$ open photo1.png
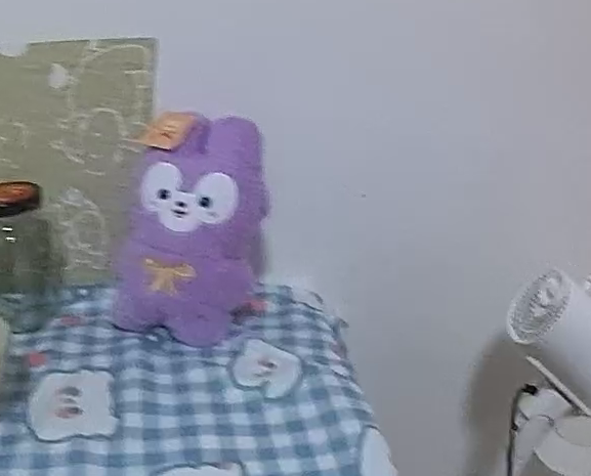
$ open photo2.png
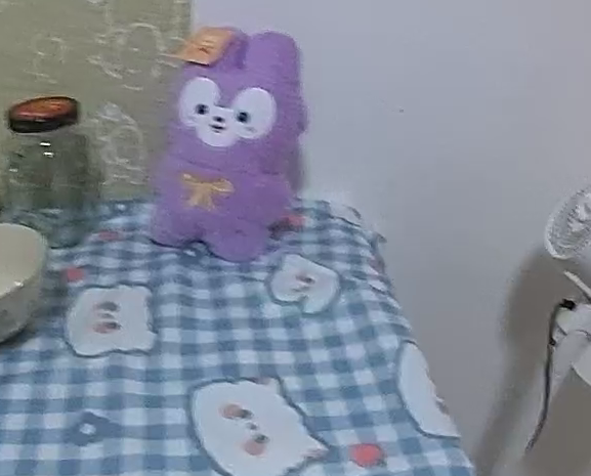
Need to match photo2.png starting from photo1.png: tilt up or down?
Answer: down
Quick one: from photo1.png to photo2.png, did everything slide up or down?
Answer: up
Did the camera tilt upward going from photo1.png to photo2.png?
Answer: no
